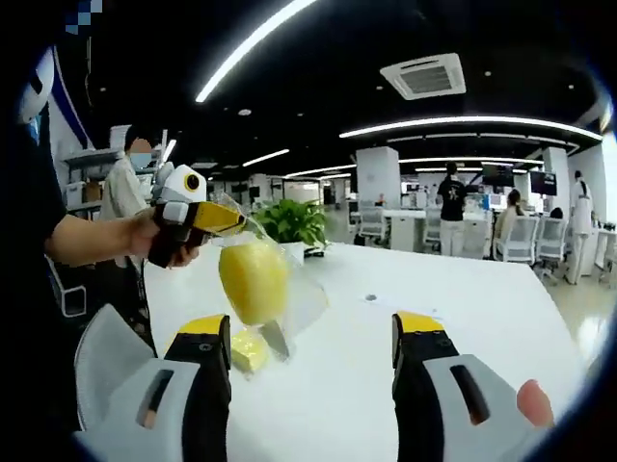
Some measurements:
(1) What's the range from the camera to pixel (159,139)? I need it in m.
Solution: Roughly 3.233 m.
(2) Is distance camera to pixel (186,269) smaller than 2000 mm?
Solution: yep
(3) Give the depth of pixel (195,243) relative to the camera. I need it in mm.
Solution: It's roughly 217 mm from the lens.
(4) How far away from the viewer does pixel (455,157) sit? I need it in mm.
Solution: The camera is 4696 mm from pixel (455,157).
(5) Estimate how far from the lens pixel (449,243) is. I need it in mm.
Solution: Roughly 2294 mm.
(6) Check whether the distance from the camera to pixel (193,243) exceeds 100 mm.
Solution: yep
